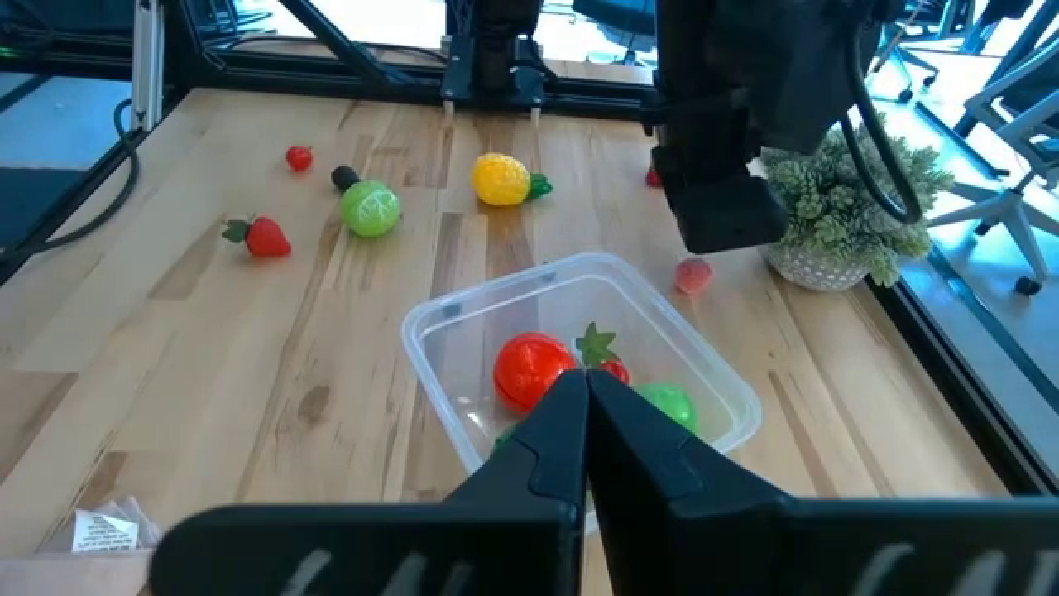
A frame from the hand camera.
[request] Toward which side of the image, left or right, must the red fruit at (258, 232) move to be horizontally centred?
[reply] right
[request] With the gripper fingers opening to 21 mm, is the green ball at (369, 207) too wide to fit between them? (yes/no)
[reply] yes
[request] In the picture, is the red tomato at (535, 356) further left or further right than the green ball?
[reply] right
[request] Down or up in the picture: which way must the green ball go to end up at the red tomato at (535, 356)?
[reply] down
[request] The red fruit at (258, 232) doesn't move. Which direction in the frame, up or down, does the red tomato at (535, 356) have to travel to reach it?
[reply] up
